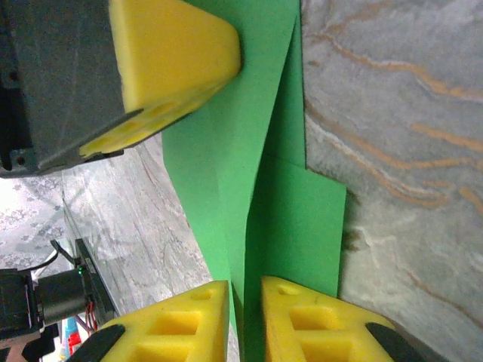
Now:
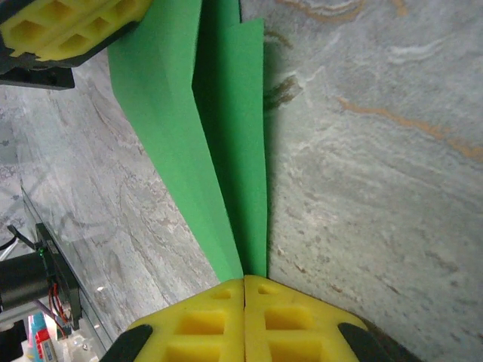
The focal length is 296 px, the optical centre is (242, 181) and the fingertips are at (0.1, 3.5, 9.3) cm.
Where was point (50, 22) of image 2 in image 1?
[119, 133]
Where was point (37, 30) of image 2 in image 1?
[107, 139]
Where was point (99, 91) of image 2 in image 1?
[149, 153]
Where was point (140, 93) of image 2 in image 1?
[191, 179]
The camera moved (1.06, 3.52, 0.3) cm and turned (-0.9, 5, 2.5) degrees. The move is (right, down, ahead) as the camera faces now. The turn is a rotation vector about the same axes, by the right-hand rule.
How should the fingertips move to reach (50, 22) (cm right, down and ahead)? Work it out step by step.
Match in image 1: (119, 133)
Lens distortion: small
Corrected for the turn = (119, 133) rotated by (0.9, -5, -2.5) degrees = (85, 132)
Shift in y = 132 - 22 = 110 px
Pixels from centre = 132 - 181 = -49 px
Depth = (focal length * move down - pixels from centre * move ahead) / shift = (296 * 3.52 - (-49) * 0.3) / 110 = (1041.92 - (-14.7)) / 110 = 1056.62 / 110 = 9.6 cm
Right of the camera = (x - centre x) * depth / focal length = (50 - 242) * 9.6 / 296 = -6.2 cm
Down from the camera = (y - centre y) * depth / focal length = (22 - 181) * 9.6 / 296 = -5.2 cm
From the fingertips = (right, down, depth) - fingertips = (-6.2, -5.2, 9.6) - (0.1, 3.5, 9.3) = (-6.3, -8.7, 0.3) cm
Between the fingers? no
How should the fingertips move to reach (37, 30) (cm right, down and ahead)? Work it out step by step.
Match in image 1: (107, 139)
Lens distortion: small
Corrected for the turn = (107, 139) rotated by (0.9, -5, -2.5) degrees = (72, 139)
Shift in y = 139 - 30 = 109 px
Pixels from centre = 139 - 181 = -42 px
Depth = (focal length * move down - pixels from centre * move ahead) / shift = (296 * 3.52 - (-42) * 0.3) / 109 = (1041.92 - (-12.6)) / 109 = 1054.52 / 109 = 9.7 cm
Right of the camera ~ -6.8 cm
Down from the camera ~ -5.0 cm
From the fingertips = (right, down, depth) - fingertips = (-6.8, -5.0, 9.7) - (0.1, 3.5, 9.3) = (-6.9, -8.5, 0.4) cm
Between the fingers? no
